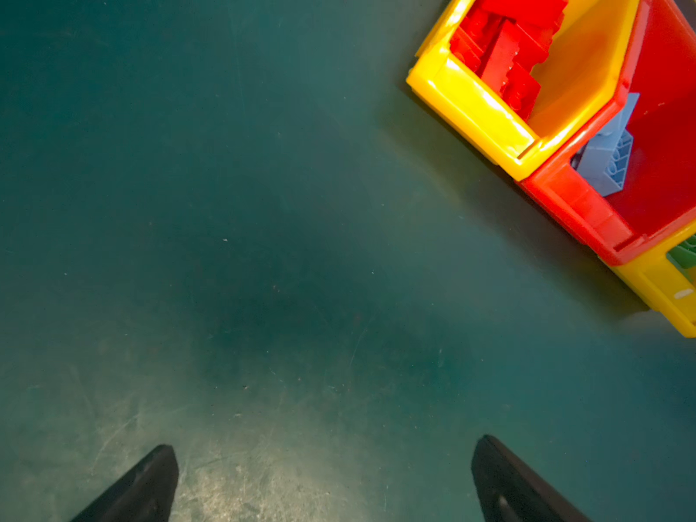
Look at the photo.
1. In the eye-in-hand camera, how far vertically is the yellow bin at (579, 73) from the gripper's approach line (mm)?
Up: 115 millimetres.
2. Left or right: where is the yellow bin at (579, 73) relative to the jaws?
Right.
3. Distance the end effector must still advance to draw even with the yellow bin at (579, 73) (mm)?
202 millimetres.
